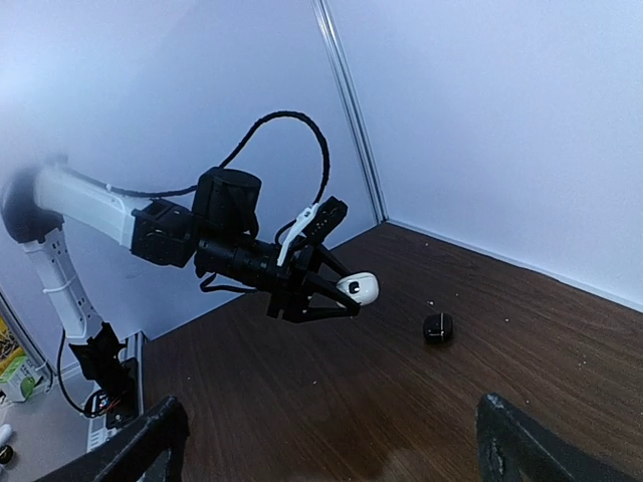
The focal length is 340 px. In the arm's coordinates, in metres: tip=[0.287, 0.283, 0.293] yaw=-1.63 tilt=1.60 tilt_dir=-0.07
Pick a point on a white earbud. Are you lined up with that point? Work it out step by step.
White earbud: at (360, 286)
Spot straight below the gripper: below the picture
Error right in the picture ≈ 0.003 m
Error up in the picture ≈ 0.285 m
Picture right, in the arm's axes = (cos(yaw), sin(yaw)) = (cos(-1.63), sin(-1.63)) = (-0.059, -0.998)
Picture up, in the arm's axes = (-sin(yaw), cos(yaw)) = (0.998, -0.059)
Move = error right × picture right + error up × picture up = 0.003 × (-0.059, -0.998) + 0.285 × (0.998, -0.059) = (0.284, -0.020) m
Goal = tip + move = (0.287, 0.283) + (0.284, -0.020) = (0.571, 0.263) m
Distance to move = √(0.284² + (-0.020)²) = 0.285 m
Lined up (within 0.02 m)? 0.285 ≥ 0.02, so no
